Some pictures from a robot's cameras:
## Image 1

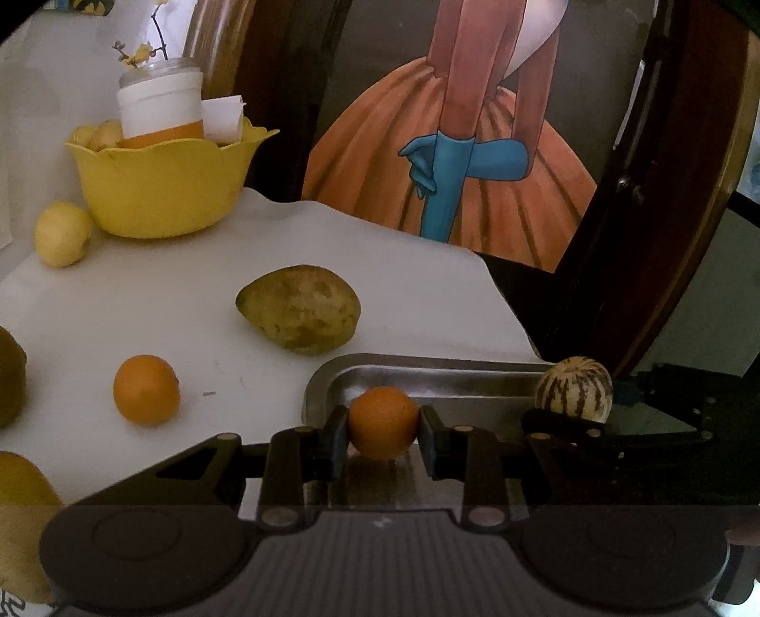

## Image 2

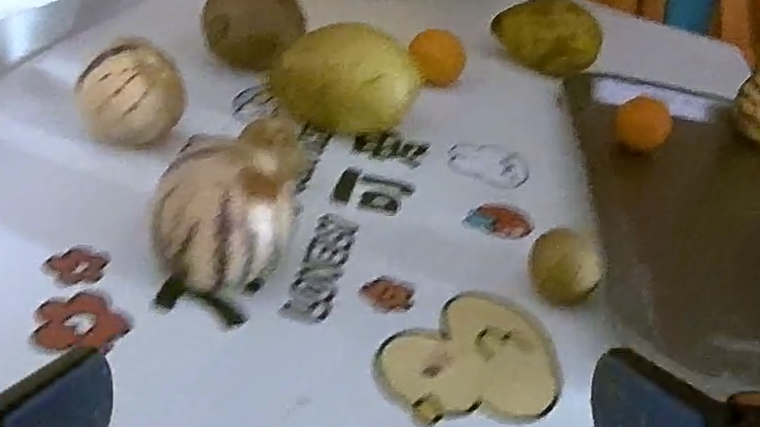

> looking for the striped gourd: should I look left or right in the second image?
Left
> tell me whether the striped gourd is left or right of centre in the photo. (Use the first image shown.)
Right
